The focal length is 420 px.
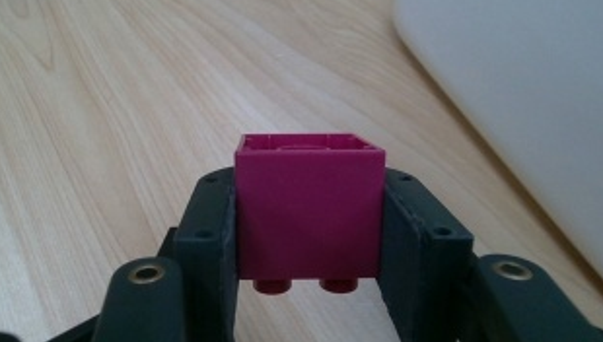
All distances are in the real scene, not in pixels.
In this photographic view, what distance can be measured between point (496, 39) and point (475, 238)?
0.265ft

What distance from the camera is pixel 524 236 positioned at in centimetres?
18.4

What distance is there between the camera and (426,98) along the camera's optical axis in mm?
225

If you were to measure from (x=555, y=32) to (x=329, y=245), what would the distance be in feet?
0.391

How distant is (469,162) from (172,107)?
144mm

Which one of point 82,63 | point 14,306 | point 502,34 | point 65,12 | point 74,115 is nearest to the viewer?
point 14,306

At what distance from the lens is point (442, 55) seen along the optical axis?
0.207 m

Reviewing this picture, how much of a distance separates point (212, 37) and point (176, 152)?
0.266 feet

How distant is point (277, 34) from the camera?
24.1 centimetres

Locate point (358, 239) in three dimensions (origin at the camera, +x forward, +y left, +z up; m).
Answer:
(0.090, -0.012, -0.015)

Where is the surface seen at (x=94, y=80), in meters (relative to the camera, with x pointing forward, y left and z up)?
(0.205, 0.105, 0.046)

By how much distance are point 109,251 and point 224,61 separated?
0.384 feet

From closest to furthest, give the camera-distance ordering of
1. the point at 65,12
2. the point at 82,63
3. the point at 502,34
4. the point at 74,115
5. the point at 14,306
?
the point at 14,306 < the point at 502,34 < the point at 74,115 < the point at 82,63 < the point at 65,12

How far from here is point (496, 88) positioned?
18.2cm

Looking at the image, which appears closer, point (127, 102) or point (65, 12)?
point (127, 102)

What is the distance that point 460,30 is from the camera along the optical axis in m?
0.191

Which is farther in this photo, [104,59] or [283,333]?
[104,59]

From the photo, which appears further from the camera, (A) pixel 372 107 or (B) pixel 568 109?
(A) pixel 372 107

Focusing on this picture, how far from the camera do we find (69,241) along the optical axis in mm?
156

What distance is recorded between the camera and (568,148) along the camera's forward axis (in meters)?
0.160

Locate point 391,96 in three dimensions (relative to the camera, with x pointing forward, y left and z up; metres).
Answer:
(0.223, -0.046, 0.039)

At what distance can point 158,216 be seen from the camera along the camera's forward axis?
0.168 metres

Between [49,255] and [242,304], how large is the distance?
0.076m
